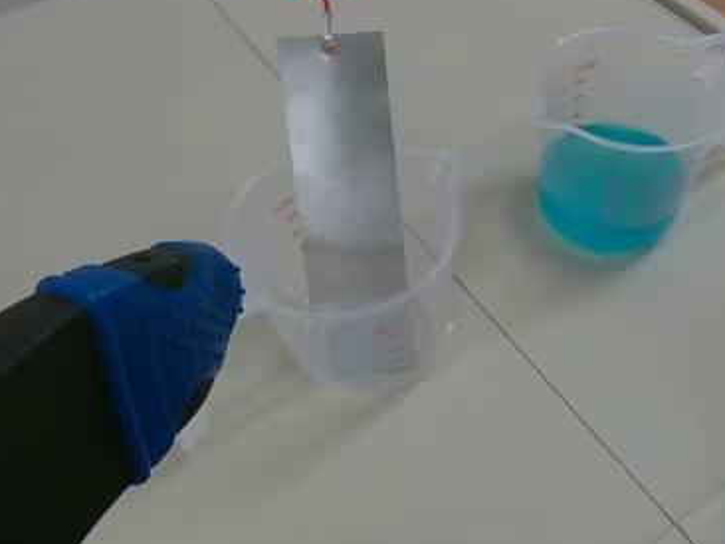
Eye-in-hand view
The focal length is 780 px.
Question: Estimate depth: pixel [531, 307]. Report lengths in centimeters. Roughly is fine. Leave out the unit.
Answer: 38

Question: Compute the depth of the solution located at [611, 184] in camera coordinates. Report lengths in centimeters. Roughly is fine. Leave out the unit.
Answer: 36

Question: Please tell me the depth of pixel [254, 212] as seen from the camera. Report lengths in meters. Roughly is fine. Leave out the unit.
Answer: 0.35

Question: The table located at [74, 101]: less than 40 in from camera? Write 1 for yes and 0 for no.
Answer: 1

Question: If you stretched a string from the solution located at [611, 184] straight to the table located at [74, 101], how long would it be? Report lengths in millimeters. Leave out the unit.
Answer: 329

